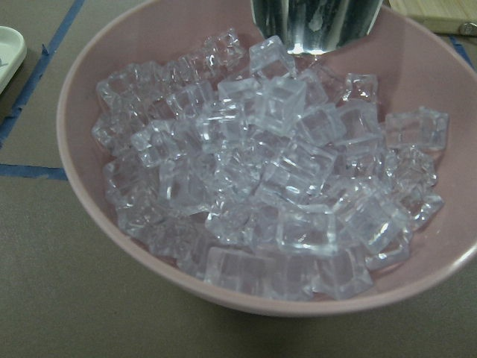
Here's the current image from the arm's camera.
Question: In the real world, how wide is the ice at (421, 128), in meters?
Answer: 0.021 m.

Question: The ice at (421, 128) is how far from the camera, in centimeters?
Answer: 19.4 cm.

